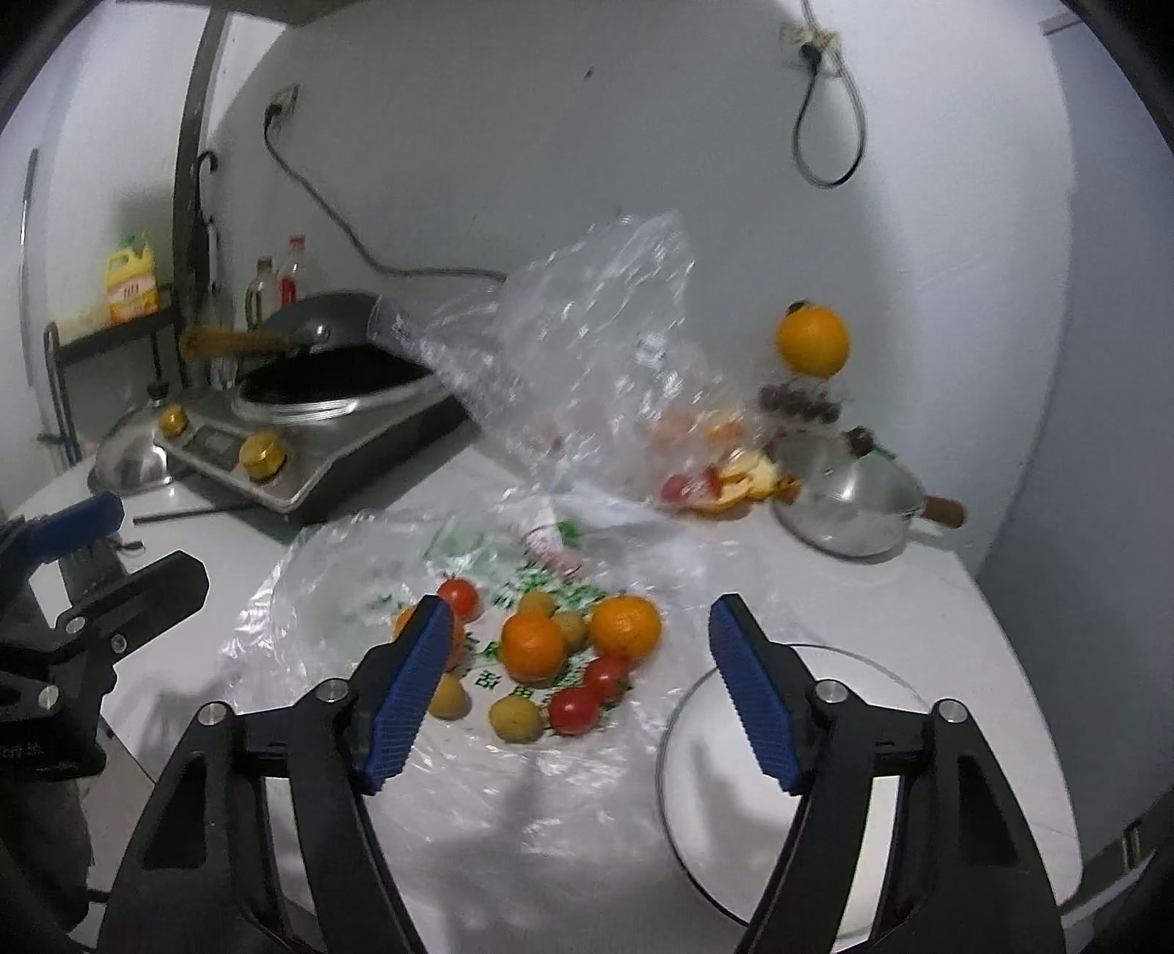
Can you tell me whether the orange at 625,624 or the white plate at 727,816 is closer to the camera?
the white plate
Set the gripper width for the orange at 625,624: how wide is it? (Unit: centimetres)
4 centimetres
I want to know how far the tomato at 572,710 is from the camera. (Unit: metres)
0.21 metres
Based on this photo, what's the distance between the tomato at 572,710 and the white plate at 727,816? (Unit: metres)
0.10 metres
